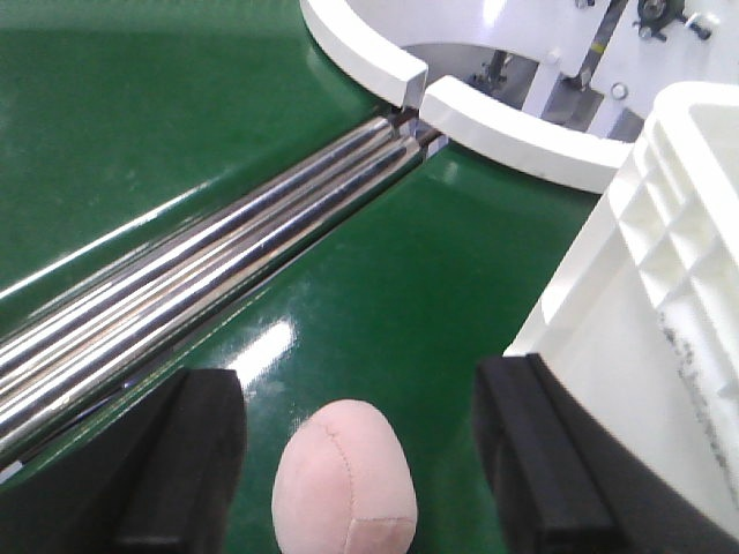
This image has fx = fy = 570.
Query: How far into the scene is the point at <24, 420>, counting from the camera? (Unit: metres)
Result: 0.374 metres.
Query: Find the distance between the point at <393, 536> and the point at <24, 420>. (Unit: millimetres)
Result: 254 millimetres.
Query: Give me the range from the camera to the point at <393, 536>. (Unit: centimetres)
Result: 27.2 centimetres.
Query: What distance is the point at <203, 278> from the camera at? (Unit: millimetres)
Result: 448 millimetres.
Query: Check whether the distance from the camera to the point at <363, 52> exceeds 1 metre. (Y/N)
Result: N.
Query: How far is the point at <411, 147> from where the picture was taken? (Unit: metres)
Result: 0.567 metres.
